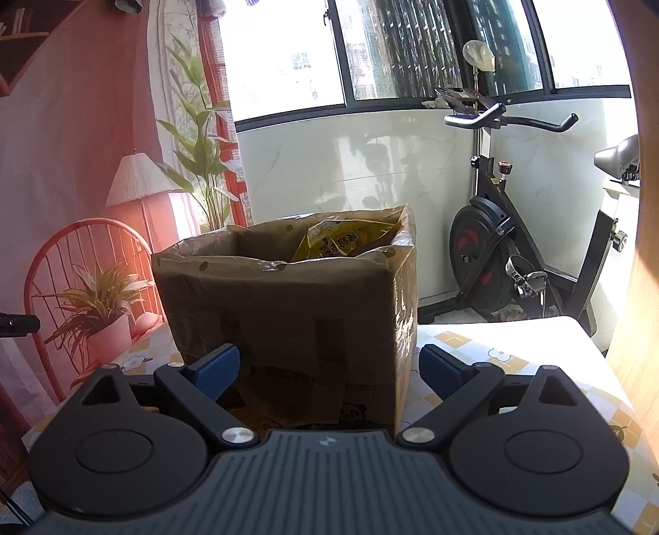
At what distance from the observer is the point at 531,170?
3.518 feet

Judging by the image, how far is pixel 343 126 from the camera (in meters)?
1.277

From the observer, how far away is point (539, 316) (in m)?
0.810

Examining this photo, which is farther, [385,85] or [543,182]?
[385,85]

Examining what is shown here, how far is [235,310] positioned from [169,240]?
62.2 centimetres

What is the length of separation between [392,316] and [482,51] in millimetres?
1610

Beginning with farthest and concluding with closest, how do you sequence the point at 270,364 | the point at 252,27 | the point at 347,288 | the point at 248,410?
the point at 252,27 → the point at 270,364 → the point at 248,410 → the point at 347,288

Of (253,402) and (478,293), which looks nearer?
(253,402)

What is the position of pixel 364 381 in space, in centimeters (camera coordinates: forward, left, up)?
(27.8, -3.5, -10.5)

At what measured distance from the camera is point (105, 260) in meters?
0.583

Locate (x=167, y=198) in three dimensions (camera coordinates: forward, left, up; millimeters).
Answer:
(775, 456, 208)

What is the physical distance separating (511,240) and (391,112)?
800mm

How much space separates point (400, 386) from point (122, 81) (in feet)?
3.001

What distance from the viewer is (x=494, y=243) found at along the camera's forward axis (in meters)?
1.032

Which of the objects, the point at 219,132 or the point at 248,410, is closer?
the point at 248,410

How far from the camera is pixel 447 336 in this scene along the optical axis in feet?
1.605

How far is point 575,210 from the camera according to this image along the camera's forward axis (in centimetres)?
87.0

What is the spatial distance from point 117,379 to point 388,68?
1.745m

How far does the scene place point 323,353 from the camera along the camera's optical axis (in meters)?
0.281

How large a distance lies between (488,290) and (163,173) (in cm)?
126.2

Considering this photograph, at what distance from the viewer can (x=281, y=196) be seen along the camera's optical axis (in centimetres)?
132.8

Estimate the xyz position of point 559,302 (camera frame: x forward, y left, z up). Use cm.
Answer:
(77.5, -74.2, -9.9)

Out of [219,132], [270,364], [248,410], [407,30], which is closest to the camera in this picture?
[248,410]
